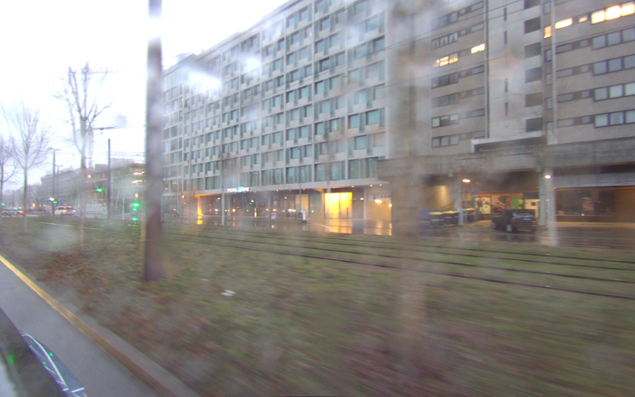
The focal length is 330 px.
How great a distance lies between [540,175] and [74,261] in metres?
38.7

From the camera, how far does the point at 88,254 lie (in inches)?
380

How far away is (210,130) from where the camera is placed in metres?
64.3

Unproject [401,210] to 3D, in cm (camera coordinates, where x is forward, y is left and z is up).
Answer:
(3965, -1066, -151)

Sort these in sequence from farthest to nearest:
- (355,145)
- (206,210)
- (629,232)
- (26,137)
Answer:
(206,210) → (355,145) → (629,232) → (26,137)

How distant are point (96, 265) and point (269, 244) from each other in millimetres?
5583

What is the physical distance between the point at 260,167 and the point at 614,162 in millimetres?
42523

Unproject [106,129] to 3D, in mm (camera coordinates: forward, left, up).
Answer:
(10500, 6568, 2087)

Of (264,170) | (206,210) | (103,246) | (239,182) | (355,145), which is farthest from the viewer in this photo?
(206,210)

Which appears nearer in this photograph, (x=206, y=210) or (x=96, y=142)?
(x=96, y=142)

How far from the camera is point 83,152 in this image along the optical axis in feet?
31.3

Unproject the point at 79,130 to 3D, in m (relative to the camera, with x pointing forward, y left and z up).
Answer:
(10.28, 7.27, 2.04)

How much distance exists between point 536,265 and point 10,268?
12439mm

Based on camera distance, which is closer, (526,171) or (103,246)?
(103,246)

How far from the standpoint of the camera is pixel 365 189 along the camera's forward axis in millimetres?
42812

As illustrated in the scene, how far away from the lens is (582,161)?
25613 mm

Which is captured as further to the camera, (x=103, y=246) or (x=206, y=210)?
(x=206, y=210)

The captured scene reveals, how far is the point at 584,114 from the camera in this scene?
35922 mm

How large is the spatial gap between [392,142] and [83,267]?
3563cm

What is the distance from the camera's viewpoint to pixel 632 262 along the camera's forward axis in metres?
8.01

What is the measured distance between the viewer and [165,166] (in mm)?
31322

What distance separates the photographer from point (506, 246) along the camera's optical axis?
12.0m

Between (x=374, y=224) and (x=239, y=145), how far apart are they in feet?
91.2
